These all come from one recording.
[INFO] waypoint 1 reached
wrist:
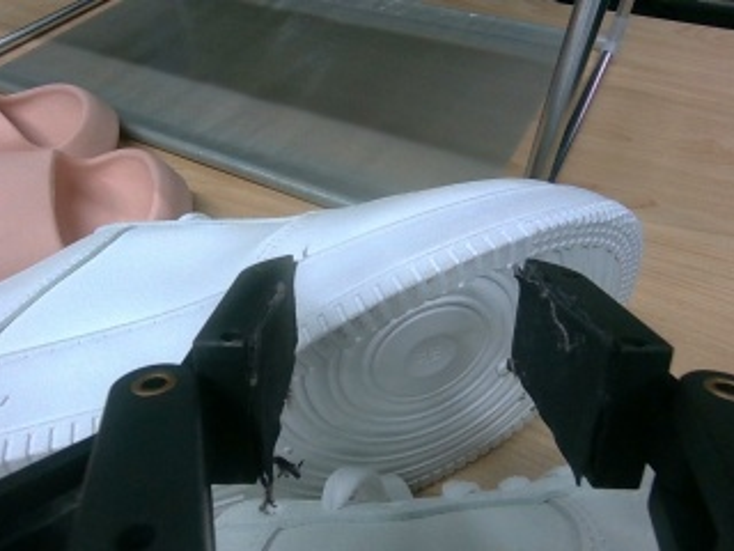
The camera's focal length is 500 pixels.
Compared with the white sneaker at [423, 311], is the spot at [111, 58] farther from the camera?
yes
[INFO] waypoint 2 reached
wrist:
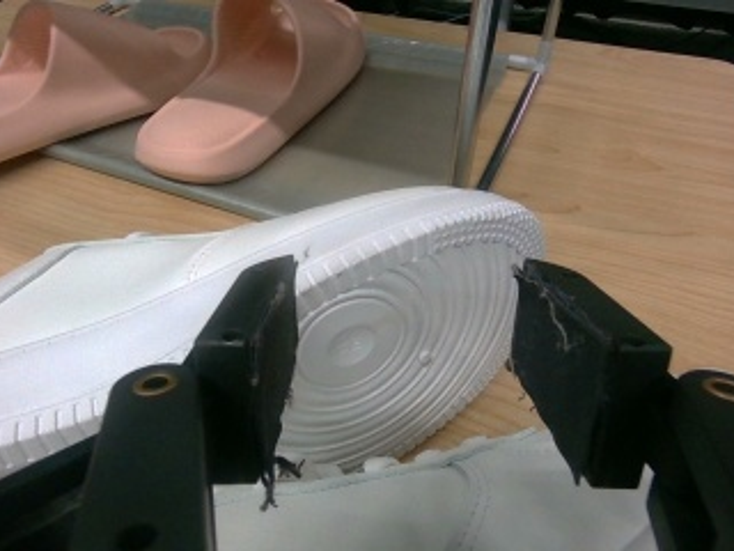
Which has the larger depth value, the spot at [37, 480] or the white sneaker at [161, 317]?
the white sneaker at [161, 317]
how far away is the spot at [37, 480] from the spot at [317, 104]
approx. 35.2 cm
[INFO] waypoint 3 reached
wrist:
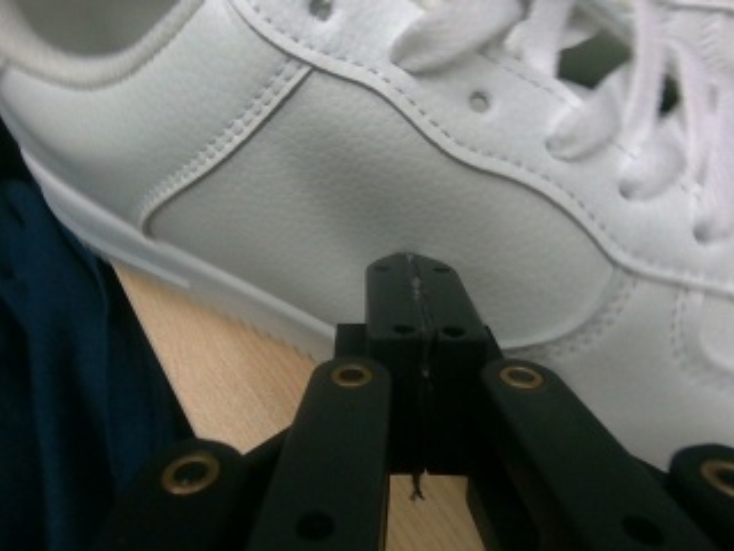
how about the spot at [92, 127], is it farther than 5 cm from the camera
yes
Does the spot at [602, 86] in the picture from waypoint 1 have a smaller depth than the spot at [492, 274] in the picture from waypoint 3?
no
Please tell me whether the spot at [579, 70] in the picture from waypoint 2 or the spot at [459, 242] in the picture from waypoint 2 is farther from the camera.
the spot at [579, 70] in the picture from waypoint 2
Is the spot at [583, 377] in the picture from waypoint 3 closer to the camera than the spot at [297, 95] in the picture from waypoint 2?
yes
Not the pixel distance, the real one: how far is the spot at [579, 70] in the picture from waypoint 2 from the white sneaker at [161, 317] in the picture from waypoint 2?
approx. 42.6 cm
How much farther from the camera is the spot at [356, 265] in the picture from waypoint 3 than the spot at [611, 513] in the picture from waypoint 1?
3.1 cm
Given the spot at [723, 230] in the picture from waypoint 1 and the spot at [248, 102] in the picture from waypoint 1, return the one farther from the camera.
the spot at [248, 102] in the picture from waypoint 1
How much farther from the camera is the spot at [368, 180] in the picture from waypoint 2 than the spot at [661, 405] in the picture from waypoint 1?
26.0 cm
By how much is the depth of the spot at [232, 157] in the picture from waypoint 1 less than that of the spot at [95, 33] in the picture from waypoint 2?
4.8 cm
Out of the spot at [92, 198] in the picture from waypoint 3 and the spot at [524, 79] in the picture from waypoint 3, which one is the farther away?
the spot at [92, 198] in the picture from waypoint 3
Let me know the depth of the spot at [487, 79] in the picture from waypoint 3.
approx. 11.7 cm
